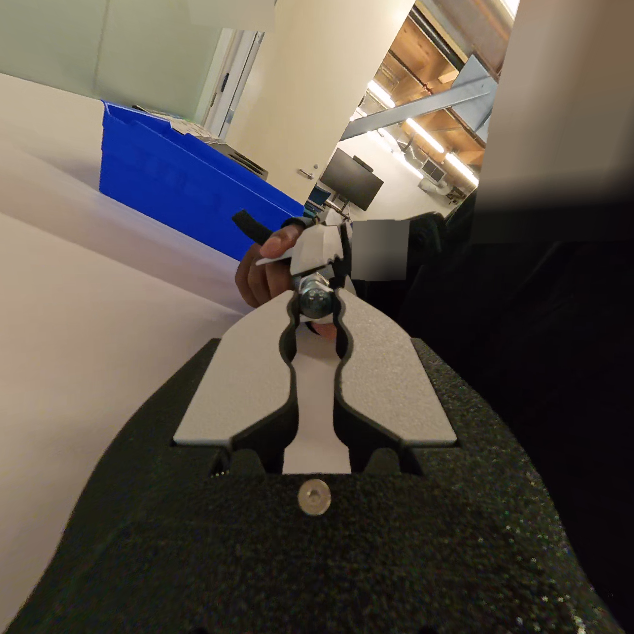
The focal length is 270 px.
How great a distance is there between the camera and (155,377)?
17.7 centimetres

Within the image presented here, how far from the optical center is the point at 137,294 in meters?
0.23

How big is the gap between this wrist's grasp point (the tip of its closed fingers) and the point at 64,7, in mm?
939

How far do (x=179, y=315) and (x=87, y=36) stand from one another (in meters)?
0.91

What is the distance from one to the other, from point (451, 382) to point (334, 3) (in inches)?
124.70

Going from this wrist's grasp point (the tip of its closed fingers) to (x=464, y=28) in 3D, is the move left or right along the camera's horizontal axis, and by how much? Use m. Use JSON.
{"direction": "right", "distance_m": 1.449}

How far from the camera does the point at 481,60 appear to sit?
277.5 cm

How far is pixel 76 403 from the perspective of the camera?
141mm

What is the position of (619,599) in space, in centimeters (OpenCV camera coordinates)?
(16.4, 15.3, 14.4)

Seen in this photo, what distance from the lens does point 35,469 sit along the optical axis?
0.371 feet

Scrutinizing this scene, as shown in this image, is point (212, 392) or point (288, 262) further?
point (288, 262)

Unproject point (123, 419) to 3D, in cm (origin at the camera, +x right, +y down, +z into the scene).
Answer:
(-10.7, 5.7, 14.7)

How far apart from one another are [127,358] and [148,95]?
4.384 ft

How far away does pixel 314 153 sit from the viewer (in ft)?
8.37

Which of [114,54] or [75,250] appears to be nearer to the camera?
[75,250]

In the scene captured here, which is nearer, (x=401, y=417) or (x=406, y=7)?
(x=401, y=417)

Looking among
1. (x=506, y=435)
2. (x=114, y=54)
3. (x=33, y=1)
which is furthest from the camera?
(x=114, y=54)

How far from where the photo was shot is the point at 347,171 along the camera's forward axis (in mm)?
4840

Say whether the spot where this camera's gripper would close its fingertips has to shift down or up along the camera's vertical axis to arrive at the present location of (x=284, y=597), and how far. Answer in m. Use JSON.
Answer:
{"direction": "down", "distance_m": 0.051}

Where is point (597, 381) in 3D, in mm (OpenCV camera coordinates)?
(192, 44, 182)

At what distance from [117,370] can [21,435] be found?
0.05 m

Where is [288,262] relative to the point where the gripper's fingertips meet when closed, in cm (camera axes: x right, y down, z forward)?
(-2.4, -3.7, 8.5)

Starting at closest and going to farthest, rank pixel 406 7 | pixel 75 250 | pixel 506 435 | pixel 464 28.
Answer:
pixel 506 435 → pixel 75 250 → pixel 406 7 → pixel 464 28

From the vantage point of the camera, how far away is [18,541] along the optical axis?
0.10 meters

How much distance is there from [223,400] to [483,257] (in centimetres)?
31.9

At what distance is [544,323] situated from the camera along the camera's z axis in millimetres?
224

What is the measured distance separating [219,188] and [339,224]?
20.8 cm
